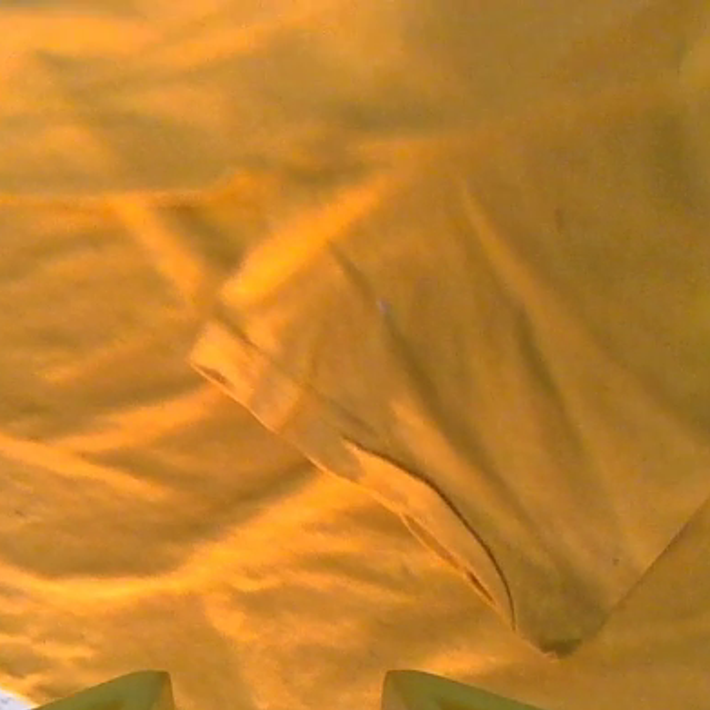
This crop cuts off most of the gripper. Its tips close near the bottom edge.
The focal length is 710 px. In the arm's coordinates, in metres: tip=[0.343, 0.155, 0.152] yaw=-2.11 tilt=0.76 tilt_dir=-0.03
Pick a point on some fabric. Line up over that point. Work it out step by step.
Fabric: pixel (100, 325)
Going straight down, the gripper lands at: (469, 629)
Gap right in the image ~ -0.145 m
Gap up in the image ~ 0.122 m
Image right, in the arm's axes = (cos(yaw), sin(yaw)) = (cos(-2.11), sin(-2.11)) = (-0.513, -0.858)
Image up, in the arm's axes = (-sin(yaw), cos(yaw)) = (0.858, -0.513)
Move = gap right * image right + gap up * image up = -0.145 * (-0.513, -0.858) + 0.122 * (0.858, -0.513) = (0.179, 0.062) m
Target = tip + move = (0.343, 0.155) + (0.179, 0.062) = (0.522, 0.217) m
Distance to move = sqrt(0.179**2 + 0.062**2) = 0.189 m
Lined up already (within 0.02 m)? 0.189 >= 0.02, so no
